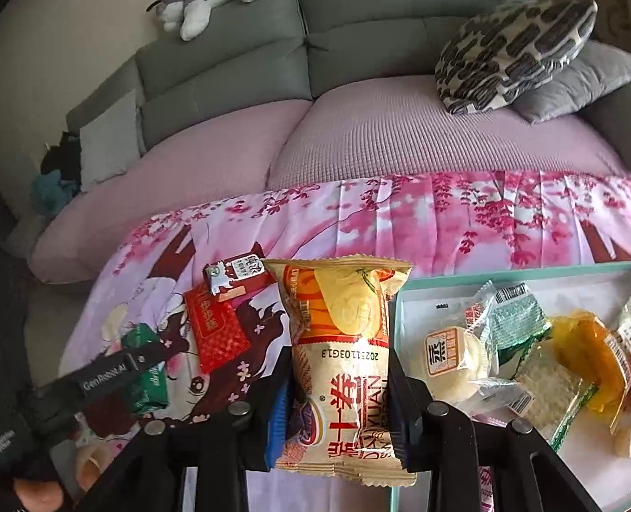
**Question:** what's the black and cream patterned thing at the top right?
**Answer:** It's a cushion resting on the sofa.

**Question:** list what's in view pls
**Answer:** A black gripper, wrapped snacks, a white box with a green rim, a pink printed tablecloth, and a sofa with cushions.

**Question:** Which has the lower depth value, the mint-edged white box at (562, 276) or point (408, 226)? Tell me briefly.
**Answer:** It's the mint-edged white box at (562, 276).

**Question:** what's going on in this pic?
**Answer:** A black gripper holds a packaged snack above a table with a pink printed cloth and a box of wrapped snacks, with a sofa behind.

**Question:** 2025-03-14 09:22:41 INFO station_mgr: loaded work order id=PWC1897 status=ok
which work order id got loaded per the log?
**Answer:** PWC1897

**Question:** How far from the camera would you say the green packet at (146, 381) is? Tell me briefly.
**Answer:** Approximately 17 centimeters.

